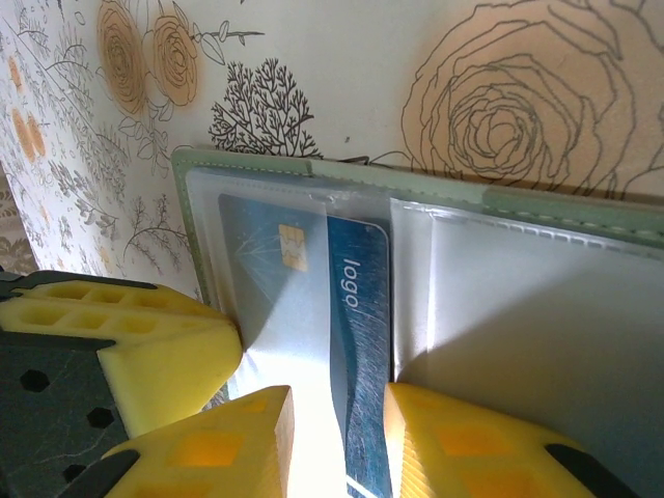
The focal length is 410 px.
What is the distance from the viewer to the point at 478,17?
6.2 centimetres

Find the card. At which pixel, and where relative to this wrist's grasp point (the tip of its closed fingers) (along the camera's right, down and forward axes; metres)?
(358, 312), offset (0.004, -0.021, -0.001)

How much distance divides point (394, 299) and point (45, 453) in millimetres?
95

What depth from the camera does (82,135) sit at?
0.679 ft

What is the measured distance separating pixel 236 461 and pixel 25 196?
0.423m

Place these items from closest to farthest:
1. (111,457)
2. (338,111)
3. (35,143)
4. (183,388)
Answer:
1. (111,457)
2. (338,111)
3. (183,388)
4. (35,143)

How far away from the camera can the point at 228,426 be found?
71 millimetres

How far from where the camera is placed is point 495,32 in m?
0.061

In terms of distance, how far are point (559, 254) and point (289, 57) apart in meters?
0.070

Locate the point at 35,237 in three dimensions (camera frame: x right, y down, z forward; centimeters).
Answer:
(-30.5, -1.2, 40.8)

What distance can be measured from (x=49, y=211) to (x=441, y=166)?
0.351 metres

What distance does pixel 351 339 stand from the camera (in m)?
0.097

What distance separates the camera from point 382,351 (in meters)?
0.091

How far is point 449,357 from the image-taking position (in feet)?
0.268

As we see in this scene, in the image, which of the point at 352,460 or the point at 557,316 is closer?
the point at 557,316

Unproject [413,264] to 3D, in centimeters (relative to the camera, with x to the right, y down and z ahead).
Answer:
(1.5, 0.3, 8.0)

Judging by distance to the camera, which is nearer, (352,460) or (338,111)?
(338,111)

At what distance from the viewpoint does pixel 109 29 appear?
149 millimetres
